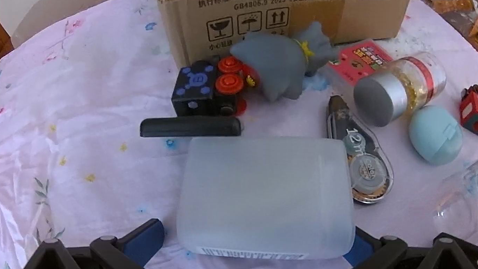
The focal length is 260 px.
To switch this shot from landscape to portrait, suppose you rotate it a quarter turn to the right, clockwise. Would the black bar at x=191, y=128 then sit above or below the grey toy at x=280, y=65?
Answer:
Above
In image pixels, stepping by dx = x of the grey toy at x=280, y=65 minus x of the black bar at x=191, y=128 moves you which way, right or left?
Answer:
Right
